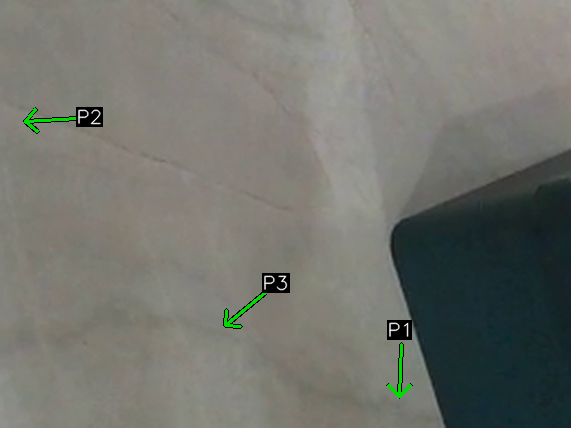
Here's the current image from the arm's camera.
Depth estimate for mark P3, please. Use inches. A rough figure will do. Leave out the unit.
10
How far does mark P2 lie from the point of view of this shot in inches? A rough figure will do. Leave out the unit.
9
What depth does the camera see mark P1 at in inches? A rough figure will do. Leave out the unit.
12
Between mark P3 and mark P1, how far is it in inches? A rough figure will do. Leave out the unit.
3
